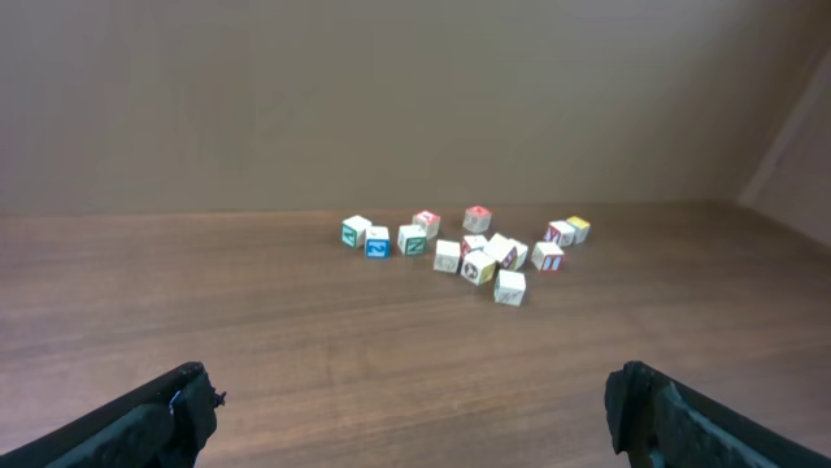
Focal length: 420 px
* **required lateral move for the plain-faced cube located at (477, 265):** right
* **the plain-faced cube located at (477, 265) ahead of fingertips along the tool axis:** 0.387 m
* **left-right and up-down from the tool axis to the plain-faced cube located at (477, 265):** right by 0.075 m and down by 0.194 m
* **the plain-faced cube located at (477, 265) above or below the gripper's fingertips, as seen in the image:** above
